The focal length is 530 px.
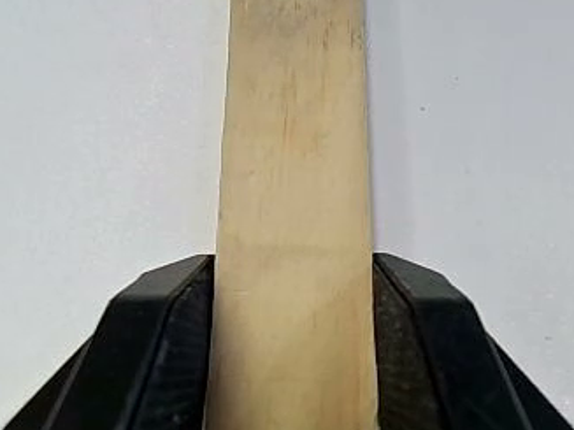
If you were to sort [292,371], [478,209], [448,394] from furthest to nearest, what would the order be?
[478,209]
[292,371]
[448,394]

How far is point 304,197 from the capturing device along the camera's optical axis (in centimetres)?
9.5

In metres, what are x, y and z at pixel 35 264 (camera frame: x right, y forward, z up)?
(-0.049, 0.106, -0.010)

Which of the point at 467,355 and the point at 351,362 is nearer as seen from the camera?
the point at 467,355

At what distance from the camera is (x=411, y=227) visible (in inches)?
4.32

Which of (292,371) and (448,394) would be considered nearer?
(448,394)

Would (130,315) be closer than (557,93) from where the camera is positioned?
Yes

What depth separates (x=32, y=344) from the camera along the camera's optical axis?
101 millimetres

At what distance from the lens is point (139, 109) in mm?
119

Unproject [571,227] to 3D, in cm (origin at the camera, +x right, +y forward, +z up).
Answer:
(5.9, 10.8, -0.3)

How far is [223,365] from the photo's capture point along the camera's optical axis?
3.27 inches

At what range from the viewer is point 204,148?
117mm

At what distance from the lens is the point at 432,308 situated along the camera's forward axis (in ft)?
0.231

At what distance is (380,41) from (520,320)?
0.069 metres

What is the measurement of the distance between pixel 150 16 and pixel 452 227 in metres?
0.084

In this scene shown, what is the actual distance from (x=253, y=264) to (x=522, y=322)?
0.055m

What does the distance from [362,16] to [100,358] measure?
8.5 centimetres

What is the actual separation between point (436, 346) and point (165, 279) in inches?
1.50

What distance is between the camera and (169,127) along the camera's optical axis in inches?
4.66

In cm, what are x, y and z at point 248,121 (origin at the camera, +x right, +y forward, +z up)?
(-0.7, 10.0, 1.7)

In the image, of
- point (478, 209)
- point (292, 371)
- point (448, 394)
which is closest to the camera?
point (448, 394)

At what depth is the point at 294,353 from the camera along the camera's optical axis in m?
0.084

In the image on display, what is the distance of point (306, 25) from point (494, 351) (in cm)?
7.2
